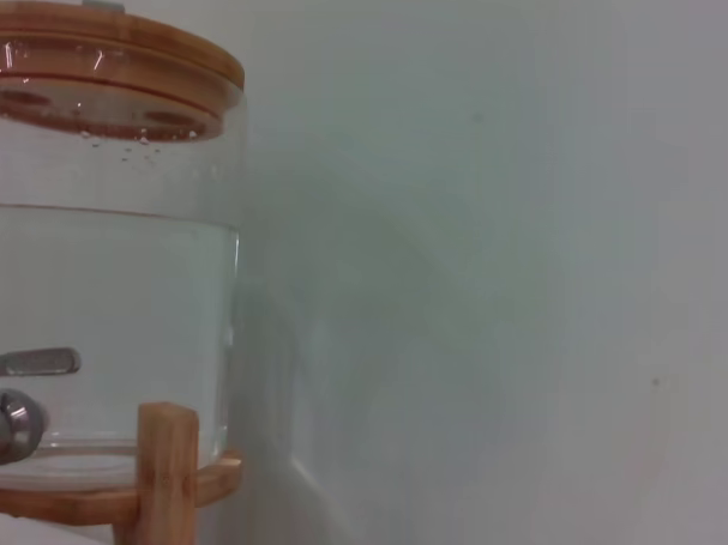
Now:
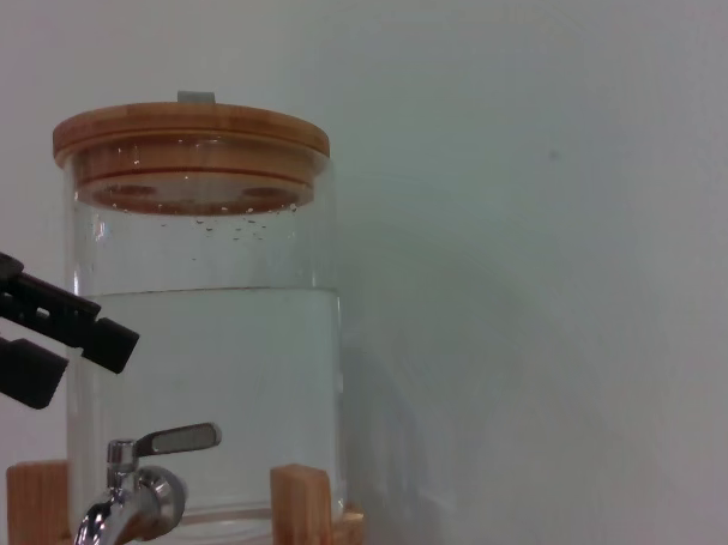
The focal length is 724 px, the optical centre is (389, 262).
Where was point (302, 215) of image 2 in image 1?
[208, 147]
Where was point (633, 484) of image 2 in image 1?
[515, 454]
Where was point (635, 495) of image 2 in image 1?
[515, 464]
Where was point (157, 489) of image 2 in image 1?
[14, 414]
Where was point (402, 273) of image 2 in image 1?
[315, 224]
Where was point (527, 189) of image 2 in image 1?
[448, 151]
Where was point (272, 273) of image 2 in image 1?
[166, 203]
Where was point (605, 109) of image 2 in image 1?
[533, 77]
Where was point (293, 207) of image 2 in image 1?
[192, 135]
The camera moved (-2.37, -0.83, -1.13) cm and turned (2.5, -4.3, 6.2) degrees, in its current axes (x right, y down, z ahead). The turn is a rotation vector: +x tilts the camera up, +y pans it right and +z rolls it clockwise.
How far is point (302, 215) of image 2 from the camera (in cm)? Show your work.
In image 1: (208, 147)
Lens distortion: small
With the camera's turn undone = (208, 147) rotated by (-2.5, 4.3, -6.2) degrees = (256, 198)
Parallax in x = 256 - 302 = -46 px
Pixels from centre = 256 - 389 = -133 px
Depth = (focal length * move right - pixels from centre * move ahead) / parallax = (724 * (-2.37) - (-133) * (-1.13)) / (-46) = (-1715.88 - 150.29) / (-46) = -1866.17 / (-46) = 40.6 cm
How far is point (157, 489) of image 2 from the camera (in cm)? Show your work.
In image 1: (14, 414)
Lens distortion: small
With the camera's turn undone = (14, 414) rotated by (-2.5, 4.3, -6.2) degrees = (96, 477)
Parallax in x = 96 - 157 = -61 px
Pixels from centre = 96 - 389 = -293 px
Depth = (focal length * move right - pixels from centre * move ahead) / parallax = (724 * (-2.37) - (-293) * (-1.13)) / (-61) = (-1715.88 - 331.09) / (-61) = -2046.97 / (-61) = 33.6 cm
